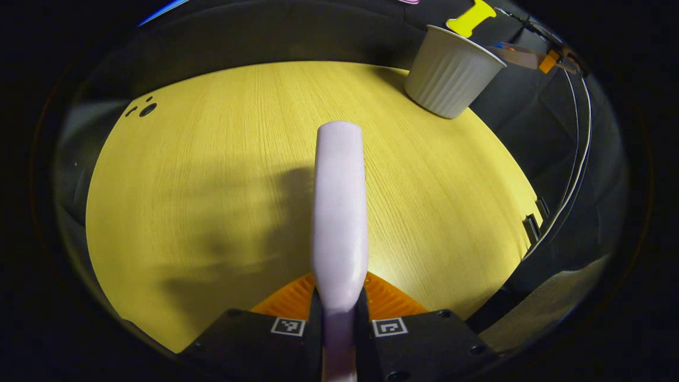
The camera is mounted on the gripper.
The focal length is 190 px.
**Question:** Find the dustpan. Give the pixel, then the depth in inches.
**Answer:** No dustpan in view, so I can't say.

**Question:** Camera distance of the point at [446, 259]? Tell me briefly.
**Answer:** Its depth is about 7.9 inches.

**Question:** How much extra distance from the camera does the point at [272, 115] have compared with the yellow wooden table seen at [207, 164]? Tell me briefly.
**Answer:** Estimated 2.1 inches.

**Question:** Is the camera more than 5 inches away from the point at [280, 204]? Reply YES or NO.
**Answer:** YES

